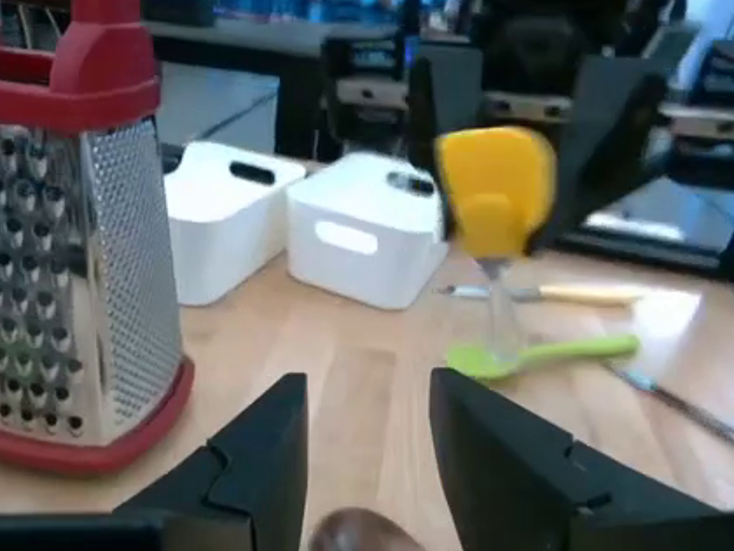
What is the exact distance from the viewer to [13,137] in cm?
21.7

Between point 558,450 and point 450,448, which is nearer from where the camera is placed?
point 558,450

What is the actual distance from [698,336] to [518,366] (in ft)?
0.732

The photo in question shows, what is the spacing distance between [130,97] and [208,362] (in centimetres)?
21.9

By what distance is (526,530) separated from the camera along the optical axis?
0.069 m

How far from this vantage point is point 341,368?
42.2 centimetres

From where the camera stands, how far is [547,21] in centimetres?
23.1

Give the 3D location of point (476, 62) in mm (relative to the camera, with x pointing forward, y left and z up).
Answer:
(222, -41, 81)

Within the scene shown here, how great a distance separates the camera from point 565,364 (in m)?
0.477

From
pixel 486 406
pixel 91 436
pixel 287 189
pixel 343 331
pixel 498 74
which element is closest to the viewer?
pixel 486 406

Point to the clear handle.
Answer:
(498,303)

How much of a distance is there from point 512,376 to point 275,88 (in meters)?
0.755

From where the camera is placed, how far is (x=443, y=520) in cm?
31.4

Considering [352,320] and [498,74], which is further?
[352,320]

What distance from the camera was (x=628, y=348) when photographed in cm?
50.9

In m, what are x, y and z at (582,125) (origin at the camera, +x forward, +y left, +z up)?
(0.207, -0.075, 0.052)

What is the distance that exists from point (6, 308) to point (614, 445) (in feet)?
1.246

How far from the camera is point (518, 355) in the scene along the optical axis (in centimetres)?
46.4
